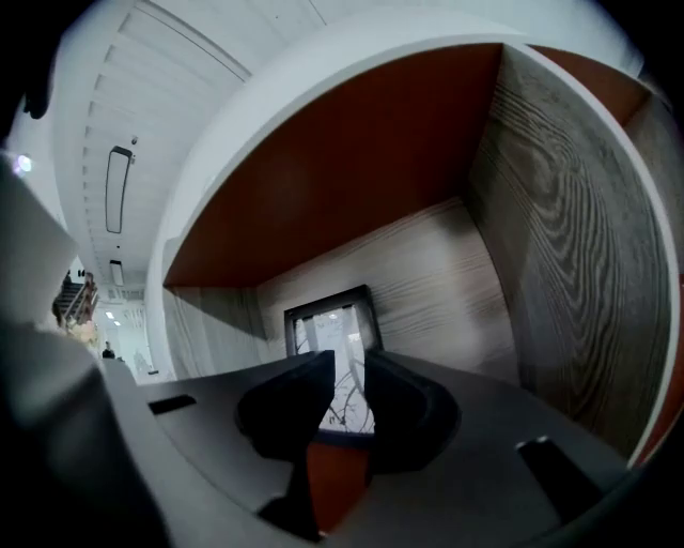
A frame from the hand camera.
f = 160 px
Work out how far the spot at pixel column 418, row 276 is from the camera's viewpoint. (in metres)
I'd say 0.146 m.

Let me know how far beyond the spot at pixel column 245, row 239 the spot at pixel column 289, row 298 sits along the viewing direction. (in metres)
Estimated 0.096 m.

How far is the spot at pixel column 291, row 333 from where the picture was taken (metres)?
Depth: 0.188 m.

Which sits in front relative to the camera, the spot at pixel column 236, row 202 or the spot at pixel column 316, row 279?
the spot at pixel column 236, row 202

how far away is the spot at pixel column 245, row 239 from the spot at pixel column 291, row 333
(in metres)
Somewhere around 0.126 m.

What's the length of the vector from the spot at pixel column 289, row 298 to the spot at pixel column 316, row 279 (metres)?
~0.051 m

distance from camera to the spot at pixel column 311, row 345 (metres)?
Its depth is about 0.178 m.

